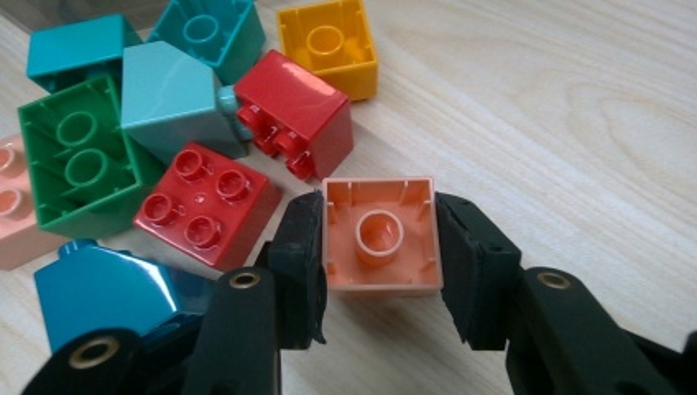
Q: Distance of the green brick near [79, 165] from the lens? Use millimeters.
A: 115 mm.
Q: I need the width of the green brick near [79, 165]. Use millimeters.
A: About 34 mm across.
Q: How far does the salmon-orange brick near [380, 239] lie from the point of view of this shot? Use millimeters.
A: Maybe 95 mm.
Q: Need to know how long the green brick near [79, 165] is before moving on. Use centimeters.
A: About 5.2 cm, I think.
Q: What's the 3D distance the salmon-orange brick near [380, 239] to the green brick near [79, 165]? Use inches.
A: Estimated: 3.9 in.
